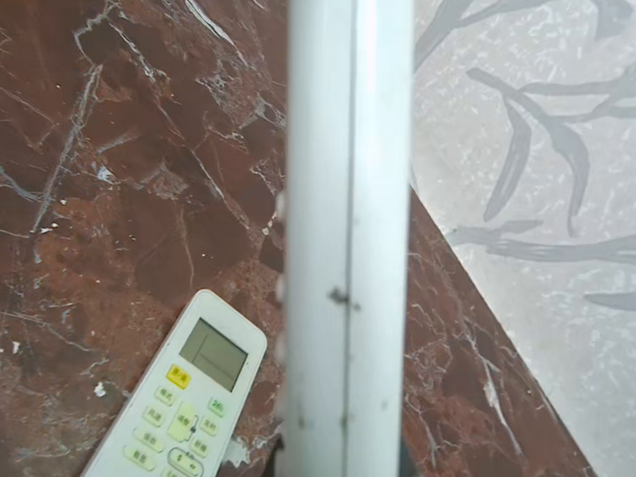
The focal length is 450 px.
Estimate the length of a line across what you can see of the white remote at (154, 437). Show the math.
Real size ≈ 5.5 cm
Endpoints: (117, 417), (217, 472)
Apparent size = √((217 − 117)² + (472 − 417)²) = 114 px
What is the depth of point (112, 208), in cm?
27.8
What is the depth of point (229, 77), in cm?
42.8
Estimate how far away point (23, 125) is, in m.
0.267
